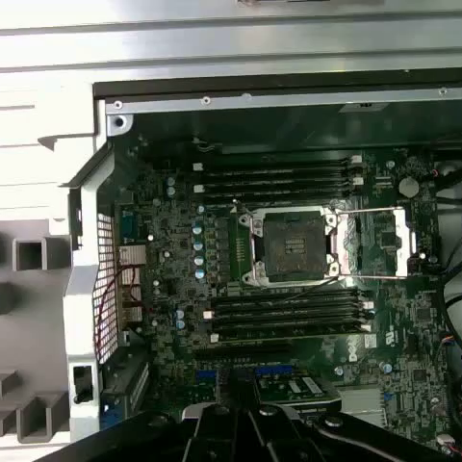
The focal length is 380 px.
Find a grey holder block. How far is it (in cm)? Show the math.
Pixel: (44, 414)
Endpoints: (42, 394), (42, 442)
Apparent span = 442 − 394 = 48 px
True span ≈ 4.3 cm
Distance = focal length × true span ÷ apparent span = 380 × 4.3 ÷ 48 = 34.0 cm
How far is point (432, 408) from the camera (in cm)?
36.3
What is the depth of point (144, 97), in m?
0.21
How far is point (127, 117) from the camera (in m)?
0.22
